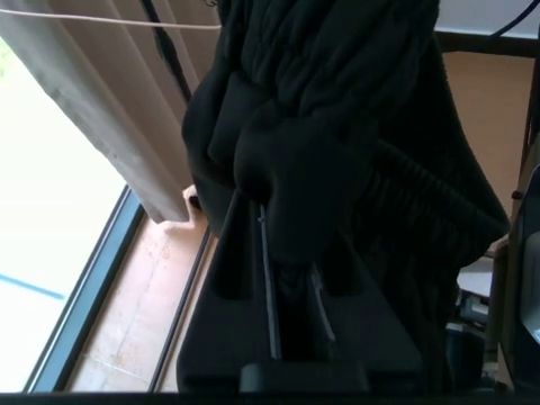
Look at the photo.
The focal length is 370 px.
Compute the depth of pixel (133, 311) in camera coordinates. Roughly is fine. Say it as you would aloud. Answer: one hundred twenty-nine centimetres
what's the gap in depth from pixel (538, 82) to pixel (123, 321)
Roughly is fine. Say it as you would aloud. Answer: seventy-nine centimetres
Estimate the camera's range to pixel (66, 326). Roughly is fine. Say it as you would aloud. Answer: one hundred twenty-five centimetres
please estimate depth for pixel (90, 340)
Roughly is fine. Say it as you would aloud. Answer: one hundred twenty-six centimetres
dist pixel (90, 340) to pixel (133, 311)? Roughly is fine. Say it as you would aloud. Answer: eighteen centimetres
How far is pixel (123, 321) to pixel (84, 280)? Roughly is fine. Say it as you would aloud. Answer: twenty-one centimetres
